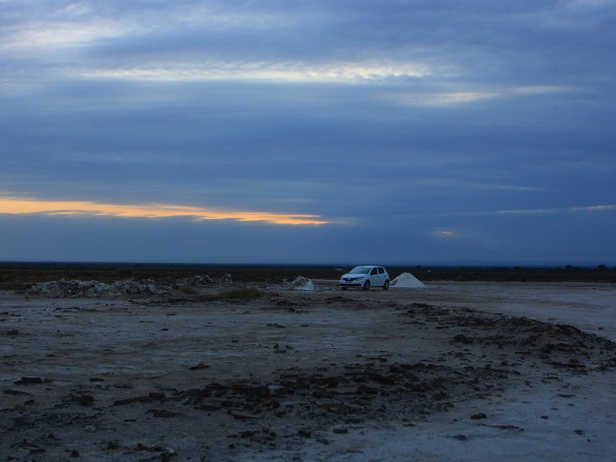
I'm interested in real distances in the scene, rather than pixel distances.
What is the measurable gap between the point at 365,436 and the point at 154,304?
80.9 ft

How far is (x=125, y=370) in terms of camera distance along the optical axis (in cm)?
1292

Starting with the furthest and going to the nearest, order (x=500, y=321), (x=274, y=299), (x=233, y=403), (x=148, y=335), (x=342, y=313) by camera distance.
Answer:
(x=274, y=299) → (x=342, y=313) → (x=500, y=321) → (x=148, y=335) → (x=233, y=403)

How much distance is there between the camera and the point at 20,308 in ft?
93.6

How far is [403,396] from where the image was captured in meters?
11.2

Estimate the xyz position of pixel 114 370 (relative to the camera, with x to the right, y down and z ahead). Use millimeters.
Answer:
(-3352, 2428, 12864)

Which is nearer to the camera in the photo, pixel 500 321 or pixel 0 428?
pixel 0 428

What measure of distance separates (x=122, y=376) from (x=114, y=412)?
2.98 m

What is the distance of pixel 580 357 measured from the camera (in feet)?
54.3

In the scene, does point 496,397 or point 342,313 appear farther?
point 342,313

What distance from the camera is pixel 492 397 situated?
11.6 metres

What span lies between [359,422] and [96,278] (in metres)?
58.9

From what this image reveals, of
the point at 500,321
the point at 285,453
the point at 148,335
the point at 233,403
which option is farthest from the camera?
the point at 500,321

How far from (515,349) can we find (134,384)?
9477mm

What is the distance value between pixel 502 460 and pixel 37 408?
18.7ft

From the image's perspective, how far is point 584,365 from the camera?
1542 centimetres

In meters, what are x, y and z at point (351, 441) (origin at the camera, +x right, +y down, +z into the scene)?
(0.50, 2.40, 8.57)

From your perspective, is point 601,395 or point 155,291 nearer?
point 601,395

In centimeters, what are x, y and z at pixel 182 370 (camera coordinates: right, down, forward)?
(-219, 245, 1303)

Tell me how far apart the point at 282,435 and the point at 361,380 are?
353 centimetres

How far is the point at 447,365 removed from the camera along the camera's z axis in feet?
47.6

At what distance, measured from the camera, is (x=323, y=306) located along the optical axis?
32.5 meters

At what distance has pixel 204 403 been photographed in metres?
10.0
